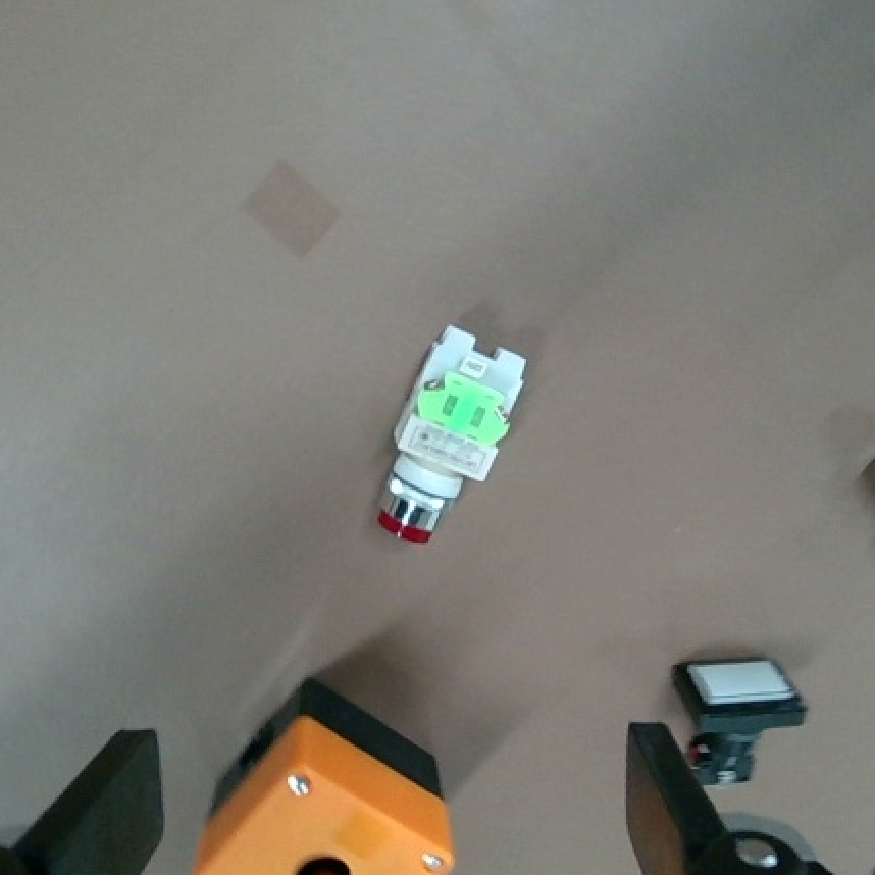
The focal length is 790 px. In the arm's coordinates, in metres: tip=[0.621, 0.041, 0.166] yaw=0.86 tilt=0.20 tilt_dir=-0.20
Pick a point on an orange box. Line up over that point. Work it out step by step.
Orange box: pixel (325, 825)
Spot straight below the gripper: (383, 505)
Gap right in the picture: about -0.027 m
Gap up in the picture: about -0.109 m
Picture right, in the arm's axes = (cos(yaw), sin(yaw)) = (cos(0.86), sin(0.86)) = (0.652, 0.758)
Picture up, in the arm's axes = (-sin(yaw), cos(yaw)) = (-0.758, 0.652)
Move = gap right * picture right + gap up * picture up = -0.027 * (0.652, 0.758) + (-0.109) * (-0.758, 0.652) = (0.065, -0.092) m
New position = tip + move = (0.621, 0.041) + (0.065, -0.092) = (0.686, -0.051) m
Length of the move = sqrt(0.065^2 + (-0.092)^2) = 0.113 m
Lined up before moving (within 0.02 m)? 0.113 >= 0.02, so no
